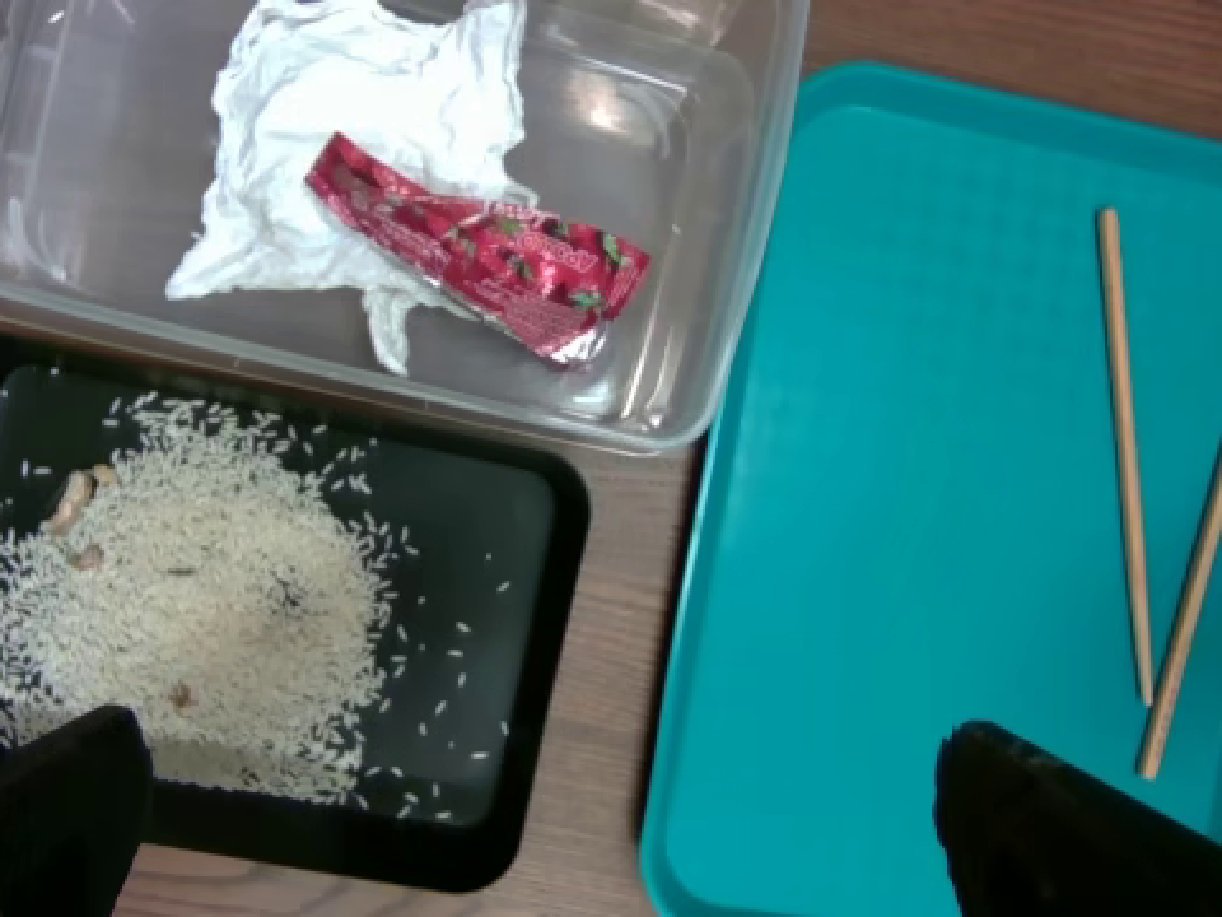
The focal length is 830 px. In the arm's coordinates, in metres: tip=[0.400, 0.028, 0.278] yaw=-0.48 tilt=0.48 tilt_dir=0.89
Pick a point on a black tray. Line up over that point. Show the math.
Black tray: pixel (490, 500)
Where the gripper would land: (479, 543)
Gap right in the picture: about 0.004 m
Gap up in the picture: about 0.020 m
Picture right, in the arm's axes = (cos(yaw), sin(yaw)) = (cos(-0.48), sin(-0.48)) = (0.887, -0.462)
Picture up, in the arm's axes = (-sin(yaw), cos(yaw)) = (0.462, 0.887)
Move = gap right * picture right + gap up * picture up = 0.004 * (0.887, -0.462) + 0.020 * (0.462, 0.887) = (0.013, 0.016) m
Target = tip + move = (0.400, 0.028) + (0.013, 0.016) = (0.413, 0.044) m
Distance to move = sqrt(0.013^2 + 0.016^2) = 0.021 m
Already lined up (within 0.02 m)? 0.021 >= 0.02, so no
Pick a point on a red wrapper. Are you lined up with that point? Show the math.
Red wrapper: pixel (548, 276)
Where the gripper would land: (479, 543)
Gap right in the picture: about 0.026 m
Gap up in the picture: about 0.113 m
Picture right, in the arm's axes = (cos(yaw), sin(yaw)) = (cos(-0.48), sin(-0.48)) = (0.887, -0.462)
Picture up, in the arm's axes = (-sin(yaw), cos(yaw)) = (0.462, 0.887)
Move = gap right * picture right + gap up * picture up = 0.026 * (0.887, -0.462) + 0.113 * (0.462, 0.887) = (0.075, 0.088) m
Target = tip + move = (0.400, 0.028) + (0.075, 0.088) = (0.475, 0.116) m
Distance to move = sqrt(0.075^2 + 0.088^2) = 0.116 m
Lined up (within 0.02 m)? 0.116 >= 0.02, so no
